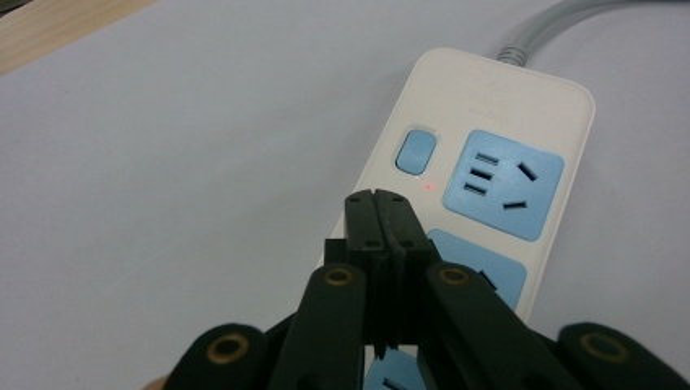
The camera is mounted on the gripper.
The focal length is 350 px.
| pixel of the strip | column 489, row 104 |
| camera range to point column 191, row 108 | 0.196 meters |
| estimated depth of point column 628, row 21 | 0.171 meters |
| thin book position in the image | not in frame |
